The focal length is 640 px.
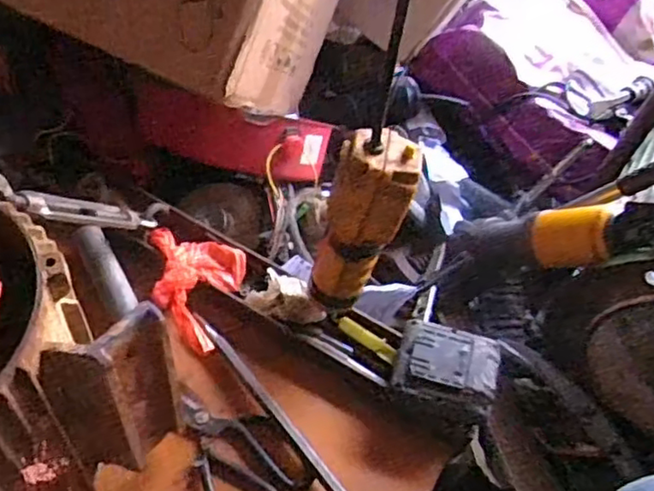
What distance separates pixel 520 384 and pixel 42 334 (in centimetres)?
61.5

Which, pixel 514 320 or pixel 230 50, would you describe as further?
pixel 514 320

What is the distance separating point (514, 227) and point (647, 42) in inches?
20.89

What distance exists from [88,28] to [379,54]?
482mm

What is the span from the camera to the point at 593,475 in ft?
2.482

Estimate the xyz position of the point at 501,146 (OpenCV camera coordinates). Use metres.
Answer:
(0.269, -0.152, 1.000)

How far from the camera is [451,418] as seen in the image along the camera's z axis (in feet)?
1.948

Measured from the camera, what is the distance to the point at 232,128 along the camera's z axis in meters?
0.753

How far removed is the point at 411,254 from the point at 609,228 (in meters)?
0.300

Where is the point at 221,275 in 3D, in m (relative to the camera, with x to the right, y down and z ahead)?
(-0.114, 0.032, 0.689)

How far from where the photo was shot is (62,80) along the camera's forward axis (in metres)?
0.784

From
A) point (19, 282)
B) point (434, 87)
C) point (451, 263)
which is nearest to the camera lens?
point (19, 282)

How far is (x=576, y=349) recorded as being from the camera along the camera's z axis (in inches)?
33.16

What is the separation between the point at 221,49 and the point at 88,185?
8.87 inches

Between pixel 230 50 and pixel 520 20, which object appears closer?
pixel 230 50

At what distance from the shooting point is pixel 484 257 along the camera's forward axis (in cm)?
92.8

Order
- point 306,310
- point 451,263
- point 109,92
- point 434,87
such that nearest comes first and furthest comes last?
point 306,310, point 109,92, point 451,263, point 434,87

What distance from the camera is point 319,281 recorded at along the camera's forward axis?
0.624 meters

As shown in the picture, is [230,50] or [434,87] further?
[434,87]

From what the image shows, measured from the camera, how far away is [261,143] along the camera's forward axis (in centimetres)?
75.4

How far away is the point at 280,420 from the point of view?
59.9 centimetres

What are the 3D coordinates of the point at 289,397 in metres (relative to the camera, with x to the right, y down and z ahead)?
(-0.036, 0.147, 0.623)

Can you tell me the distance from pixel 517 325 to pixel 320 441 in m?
0.438
